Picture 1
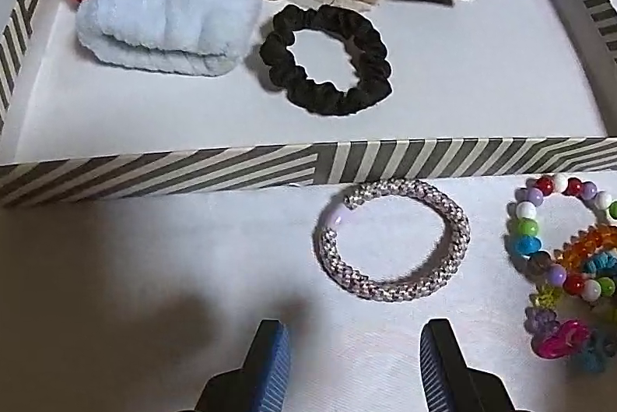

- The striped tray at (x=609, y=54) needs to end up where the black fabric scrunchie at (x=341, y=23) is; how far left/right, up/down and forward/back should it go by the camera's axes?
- 0.158 metres to the left, 0.002 metres up, 0.016 metres back
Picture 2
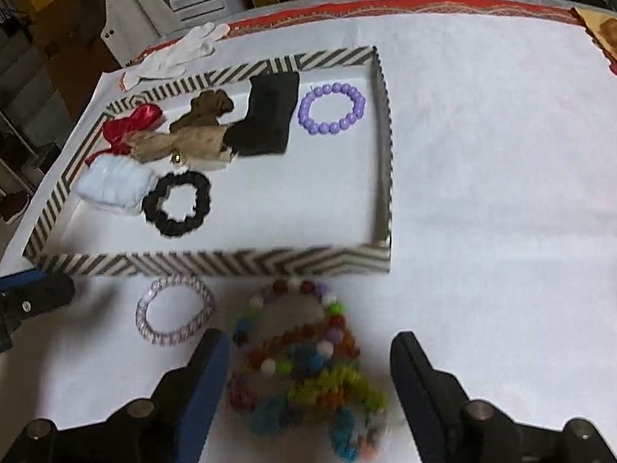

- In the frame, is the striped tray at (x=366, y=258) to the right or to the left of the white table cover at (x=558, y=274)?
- left
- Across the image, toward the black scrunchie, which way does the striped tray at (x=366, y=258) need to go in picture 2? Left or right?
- left
